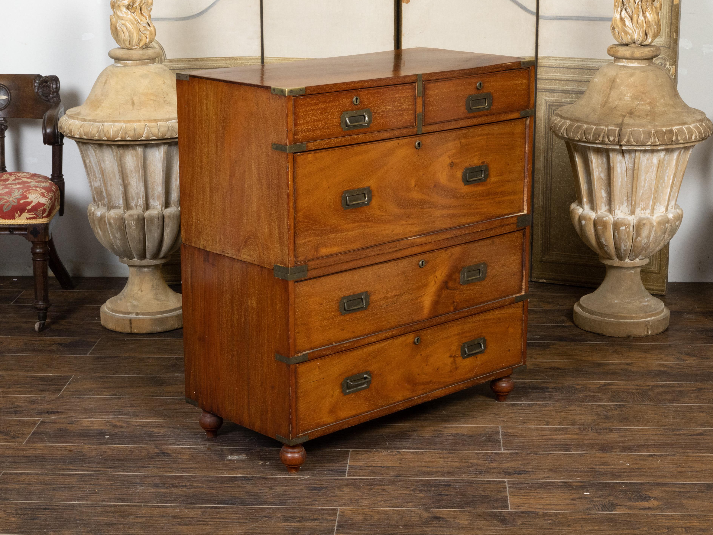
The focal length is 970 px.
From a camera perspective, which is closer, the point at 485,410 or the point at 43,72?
the point at 485,410

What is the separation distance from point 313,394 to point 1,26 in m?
2.62

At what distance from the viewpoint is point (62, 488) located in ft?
8.71

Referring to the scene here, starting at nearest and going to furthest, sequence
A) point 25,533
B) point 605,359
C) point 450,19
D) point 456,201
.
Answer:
point 25,533 < point 456,201 < point 605,359 < point 450,19

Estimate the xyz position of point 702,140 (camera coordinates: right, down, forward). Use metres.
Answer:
(1.28, -0.47, 3.57)

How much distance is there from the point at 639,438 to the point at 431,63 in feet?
4.25

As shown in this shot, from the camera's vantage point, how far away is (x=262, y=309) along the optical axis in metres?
2.64

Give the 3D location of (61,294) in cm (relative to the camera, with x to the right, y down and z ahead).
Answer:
(-133, 12, 435)

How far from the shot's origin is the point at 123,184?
3.71 metres

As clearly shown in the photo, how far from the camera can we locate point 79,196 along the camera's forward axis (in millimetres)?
4537

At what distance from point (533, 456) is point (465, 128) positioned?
0.98m

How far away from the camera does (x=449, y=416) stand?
310 cm

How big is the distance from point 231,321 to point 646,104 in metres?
1.78

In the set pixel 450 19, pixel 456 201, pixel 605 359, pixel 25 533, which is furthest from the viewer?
pixel 450 19

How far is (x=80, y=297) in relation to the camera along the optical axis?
14.1ft

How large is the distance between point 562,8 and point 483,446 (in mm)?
2121

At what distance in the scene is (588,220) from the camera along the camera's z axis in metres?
3.73

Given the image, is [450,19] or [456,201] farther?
[450,19]

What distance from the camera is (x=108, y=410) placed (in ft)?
10.4

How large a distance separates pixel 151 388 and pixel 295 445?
2.58 feet

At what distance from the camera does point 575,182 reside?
3.77 meters

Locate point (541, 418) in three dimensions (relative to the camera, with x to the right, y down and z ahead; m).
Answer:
(0.59, 0.48, 3.08)

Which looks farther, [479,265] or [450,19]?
[450,19]
